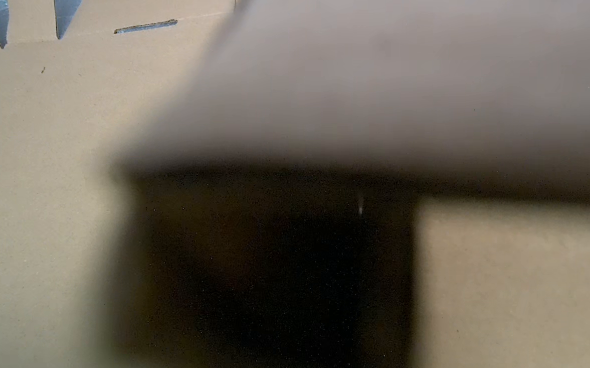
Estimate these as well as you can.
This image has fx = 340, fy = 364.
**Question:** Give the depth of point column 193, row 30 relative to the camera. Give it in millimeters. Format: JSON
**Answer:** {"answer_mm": 296}

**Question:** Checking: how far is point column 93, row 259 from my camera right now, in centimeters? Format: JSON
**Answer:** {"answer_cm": 21.6}

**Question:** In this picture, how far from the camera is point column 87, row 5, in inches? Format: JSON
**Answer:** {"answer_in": 13.8}

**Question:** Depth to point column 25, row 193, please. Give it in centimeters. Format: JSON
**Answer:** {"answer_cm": 25.3}

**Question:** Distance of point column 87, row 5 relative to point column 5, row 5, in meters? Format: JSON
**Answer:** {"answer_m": 0.097}

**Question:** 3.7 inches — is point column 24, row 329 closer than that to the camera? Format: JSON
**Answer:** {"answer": false}

